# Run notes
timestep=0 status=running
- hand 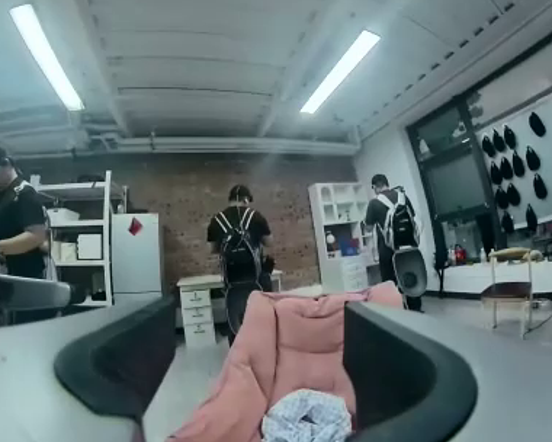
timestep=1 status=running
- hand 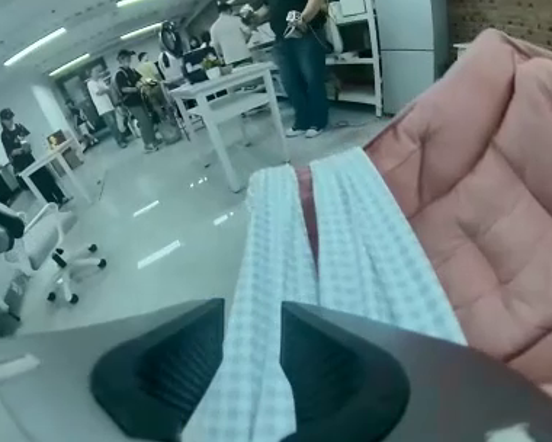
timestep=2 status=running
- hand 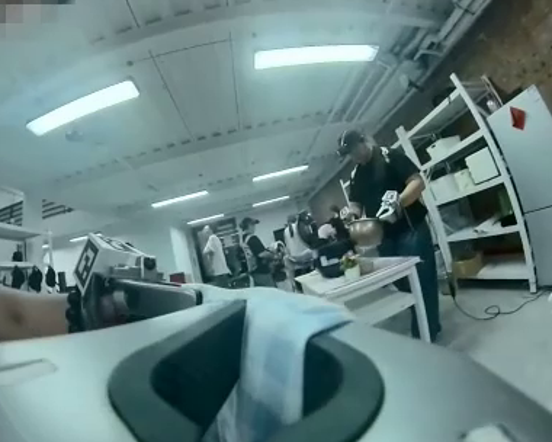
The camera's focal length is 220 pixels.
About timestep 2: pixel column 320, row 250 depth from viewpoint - 1.4 meters
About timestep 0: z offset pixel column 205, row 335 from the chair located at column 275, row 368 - 1.5 meters
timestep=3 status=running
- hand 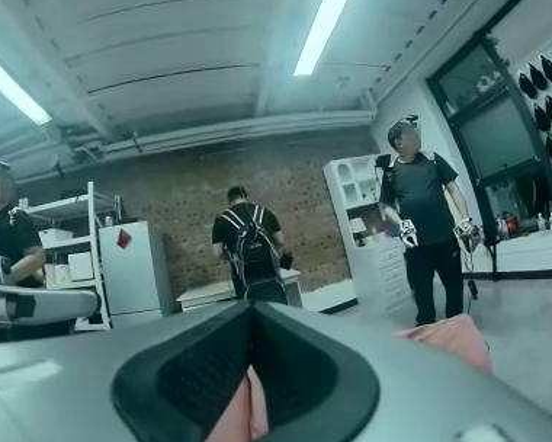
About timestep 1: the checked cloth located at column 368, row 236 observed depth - 0.3 meters
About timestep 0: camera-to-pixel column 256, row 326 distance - 0.9 meters
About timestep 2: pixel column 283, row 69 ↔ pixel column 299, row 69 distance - 0.2 meters
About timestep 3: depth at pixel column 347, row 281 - 2.9 meters
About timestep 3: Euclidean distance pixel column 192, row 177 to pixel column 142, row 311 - 1.7 meters
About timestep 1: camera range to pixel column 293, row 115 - 2.6 meters
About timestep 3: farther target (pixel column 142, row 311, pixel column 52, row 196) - Pixel column 52, row 196
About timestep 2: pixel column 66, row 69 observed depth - 1.0 meters
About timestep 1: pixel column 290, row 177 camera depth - 0.5 meters
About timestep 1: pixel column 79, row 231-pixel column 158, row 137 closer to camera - Pixel column 79, row 231
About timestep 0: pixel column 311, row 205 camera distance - 3.5 meters
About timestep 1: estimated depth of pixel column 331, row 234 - 0.4 meters
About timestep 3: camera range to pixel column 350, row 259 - 2.8 meters
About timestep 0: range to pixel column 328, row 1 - 1.2 meters
